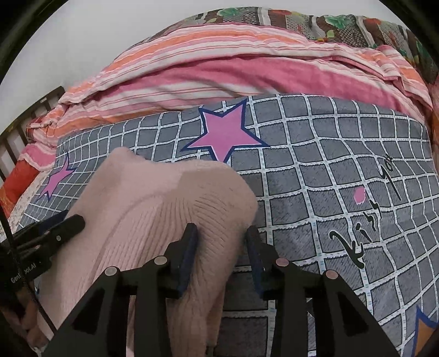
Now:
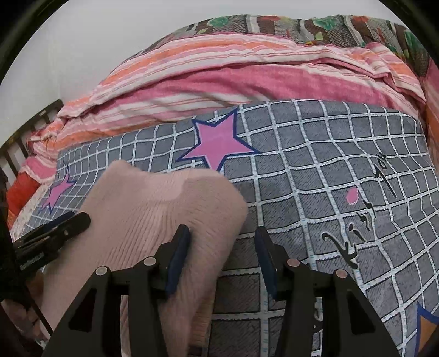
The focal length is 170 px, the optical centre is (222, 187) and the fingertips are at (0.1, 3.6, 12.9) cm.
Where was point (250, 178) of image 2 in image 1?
[258, 171]
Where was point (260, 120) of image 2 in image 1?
[269, 113]
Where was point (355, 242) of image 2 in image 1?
[361, 241]
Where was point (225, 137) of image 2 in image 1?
[233, 128]
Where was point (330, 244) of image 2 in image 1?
[337, 243]
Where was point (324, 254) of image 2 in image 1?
[332, 253]
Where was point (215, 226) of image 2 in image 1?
[224, 222]
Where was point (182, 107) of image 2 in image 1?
[189, 95]
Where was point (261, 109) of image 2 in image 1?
[271, 102]
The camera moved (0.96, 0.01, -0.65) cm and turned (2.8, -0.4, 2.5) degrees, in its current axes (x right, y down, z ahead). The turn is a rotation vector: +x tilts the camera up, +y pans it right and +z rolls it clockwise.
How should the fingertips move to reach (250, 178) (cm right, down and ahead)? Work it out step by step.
Match in image 1: (258, 171)
Lens distortion: small
Corrected for the turn = (258, 171) rotated by (-2.8, 0.4, -2.5) degrees = (259, 178)
Shift in x = 259 - 250 = 9 px, too small to triangulate
Depth by eye ~ 20.8 cm
Right of the camera = (x - centre x) * depth / focal length = (250 - 222) * 20.8 / 170 = 3.4 cm
Down from the camera = (y - centre y) * depth / focal length = (178 - 187) * 20.8 / 170 = -1.1 cm
From the fingertips = (right, down, depth) - fingertips = (3.4, -1.1, 20.8) - (0.1, 3.6, 12.9) = (3.3, -4.7, 7.9) cm
Between the fingers? no
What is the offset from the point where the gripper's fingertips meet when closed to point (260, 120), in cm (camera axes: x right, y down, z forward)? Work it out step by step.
Match in image 1: (269, 113)
Lens distortion: small
Corrected for the turn = (269, 113) rotated by (-2.8, 0.4, -2.5) degrees = (266, 121)
Shift in x = 266 - 260 = 6 px, too small to triangulate
Depth by eye ~ 23.5 cm
Right of the camera ~ 5.6 cm
Down from the camera ~ -9.9 cm
From the fingertips = (right, down, depth) - fingertips = (5.6, -9.9, 23.5) - (0.1, 3.6, 12.9) = (5.5, -13.5, 10.6) cm
Between the fingers? no
